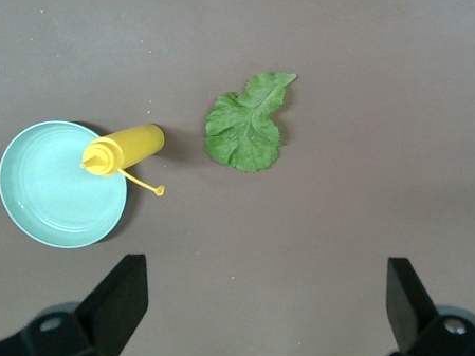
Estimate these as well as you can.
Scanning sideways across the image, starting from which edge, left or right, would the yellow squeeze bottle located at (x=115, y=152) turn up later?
right
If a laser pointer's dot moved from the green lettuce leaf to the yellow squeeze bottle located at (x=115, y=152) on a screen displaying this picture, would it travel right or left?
left
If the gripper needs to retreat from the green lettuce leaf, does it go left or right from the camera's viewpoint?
right
